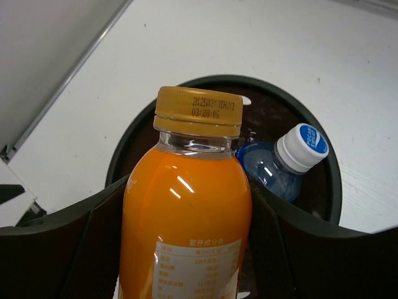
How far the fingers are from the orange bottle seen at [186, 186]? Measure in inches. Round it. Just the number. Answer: 2
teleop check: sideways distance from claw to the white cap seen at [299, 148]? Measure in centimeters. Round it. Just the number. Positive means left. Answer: -7
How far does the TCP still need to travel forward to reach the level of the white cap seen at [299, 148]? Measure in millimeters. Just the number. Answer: 24
